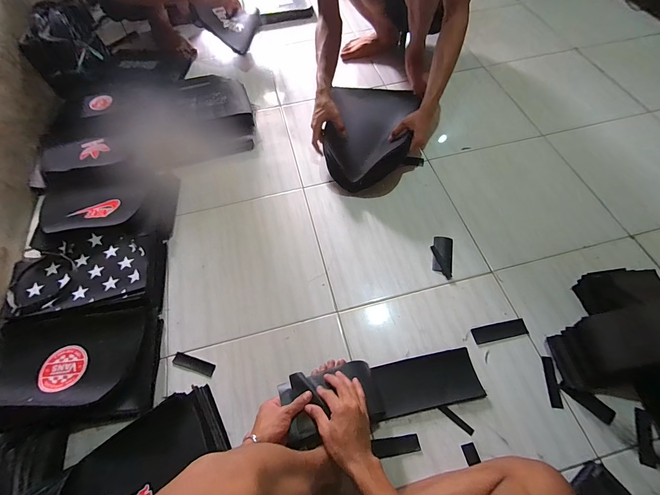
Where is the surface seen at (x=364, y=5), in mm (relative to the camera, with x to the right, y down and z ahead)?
(112, -789, 1009)

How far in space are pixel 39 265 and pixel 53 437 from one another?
0.426 m

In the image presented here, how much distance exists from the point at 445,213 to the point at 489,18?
103.3cm

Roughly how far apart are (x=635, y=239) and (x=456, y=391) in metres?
0.632

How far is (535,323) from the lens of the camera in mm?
705

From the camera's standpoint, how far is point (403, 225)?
0.854 meters

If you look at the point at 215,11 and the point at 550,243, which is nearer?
the point at 550,243

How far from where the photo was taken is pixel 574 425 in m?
0.607

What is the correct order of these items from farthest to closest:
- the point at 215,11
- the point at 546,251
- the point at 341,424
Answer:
the point at 215,11 → the point at 546,251 → the point at 341,424

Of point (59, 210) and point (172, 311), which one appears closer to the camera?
point (172, 311)

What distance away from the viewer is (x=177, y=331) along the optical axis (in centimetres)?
73.2

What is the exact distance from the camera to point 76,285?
0.744 meters

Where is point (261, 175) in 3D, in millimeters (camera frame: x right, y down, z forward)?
(-212, -221, 956)

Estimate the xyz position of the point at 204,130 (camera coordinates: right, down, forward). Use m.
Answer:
(-0.406, -0.378, 1.000)

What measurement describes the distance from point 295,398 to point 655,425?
687 mm

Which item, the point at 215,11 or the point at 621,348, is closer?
the point at 621,348

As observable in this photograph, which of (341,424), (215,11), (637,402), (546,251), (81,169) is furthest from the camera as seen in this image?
(215,11)

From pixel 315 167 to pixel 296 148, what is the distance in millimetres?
108

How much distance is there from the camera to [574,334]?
2.142 feet

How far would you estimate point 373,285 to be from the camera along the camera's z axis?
77.2 cm

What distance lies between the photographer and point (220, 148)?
3.273ft

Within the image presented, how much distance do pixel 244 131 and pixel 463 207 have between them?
726 millimetres

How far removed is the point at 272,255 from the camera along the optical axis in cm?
82.3
